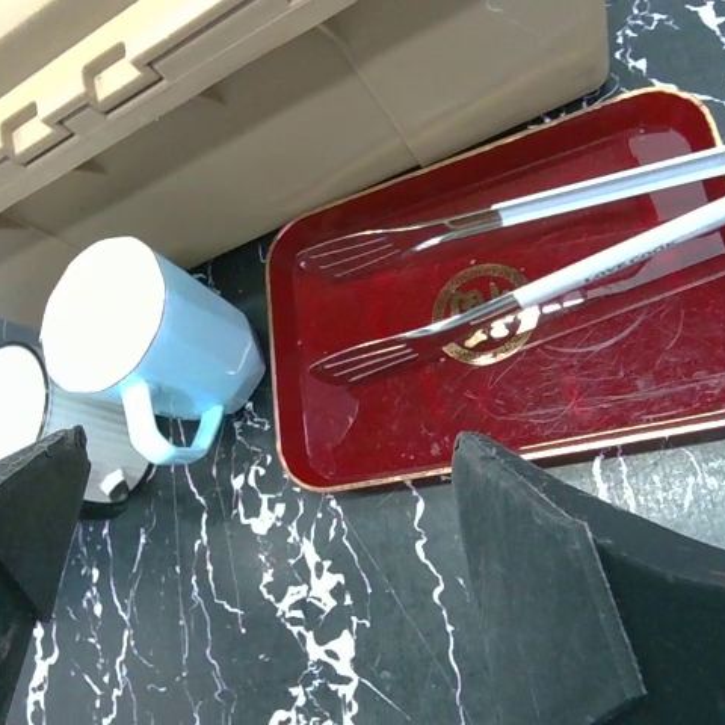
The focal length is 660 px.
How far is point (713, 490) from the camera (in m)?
0.27
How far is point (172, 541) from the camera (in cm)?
40.6
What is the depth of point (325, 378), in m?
0.37
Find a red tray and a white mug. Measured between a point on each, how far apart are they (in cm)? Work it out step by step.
Red tray: at (659, 363), depth ≈ 29.6 cm
White mug: at (148, 343), depth ≈ 30.6 cm
Offset across the image ≈ 23.4 cm
Depth offset = 30.6 − 29.6 = 1.0 cm
Total distance = √(offset across the image² + depth offset²) = √(23.4² + 1.0²) = 23.4 cm
